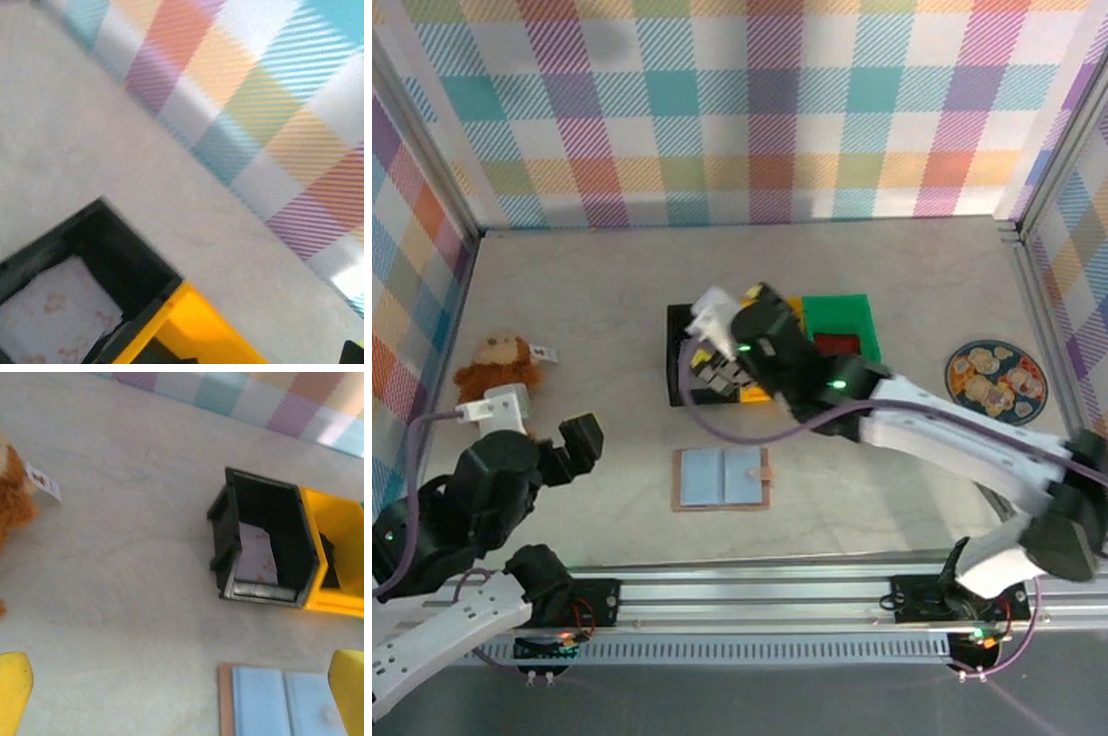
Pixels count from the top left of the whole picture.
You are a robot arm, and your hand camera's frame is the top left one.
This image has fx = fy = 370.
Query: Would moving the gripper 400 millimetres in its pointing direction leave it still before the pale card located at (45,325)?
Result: No
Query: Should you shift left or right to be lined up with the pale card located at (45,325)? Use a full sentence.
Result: Aligning the TCP with the pale card located at (45,325) requires a shift to the left.
